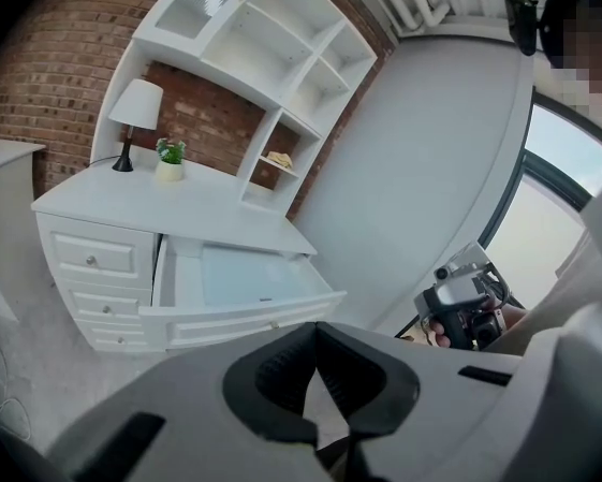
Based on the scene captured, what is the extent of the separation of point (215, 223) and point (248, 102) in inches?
30.44

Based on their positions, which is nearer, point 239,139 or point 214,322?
point 214,322

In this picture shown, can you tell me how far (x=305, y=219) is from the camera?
1304mm

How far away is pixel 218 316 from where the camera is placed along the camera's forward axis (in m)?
0.29

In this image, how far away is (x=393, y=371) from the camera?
0.154ft

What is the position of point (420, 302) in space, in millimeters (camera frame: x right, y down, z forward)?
(122, 64, 136)

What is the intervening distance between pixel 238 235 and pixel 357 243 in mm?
676

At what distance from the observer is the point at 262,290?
1.533 feet

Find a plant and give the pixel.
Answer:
[170,154]

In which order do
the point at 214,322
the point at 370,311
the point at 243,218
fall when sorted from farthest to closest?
the point at 370,311 → the point at 243,218 → the point at 214,322

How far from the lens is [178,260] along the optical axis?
46.1 cm

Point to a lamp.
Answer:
(135,111)

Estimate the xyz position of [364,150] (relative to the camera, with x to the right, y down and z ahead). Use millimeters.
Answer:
(418, -612, 961)

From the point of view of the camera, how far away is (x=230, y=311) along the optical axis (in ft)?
0.99

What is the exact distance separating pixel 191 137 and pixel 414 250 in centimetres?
131.6

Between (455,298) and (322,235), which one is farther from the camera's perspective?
(322,235)

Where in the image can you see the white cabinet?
[87, 259]

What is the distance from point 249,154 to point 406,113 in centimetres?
98.8

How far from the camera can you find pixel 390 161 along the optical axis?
0.82 m

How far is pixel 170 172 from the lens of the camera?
58.4 centimetres
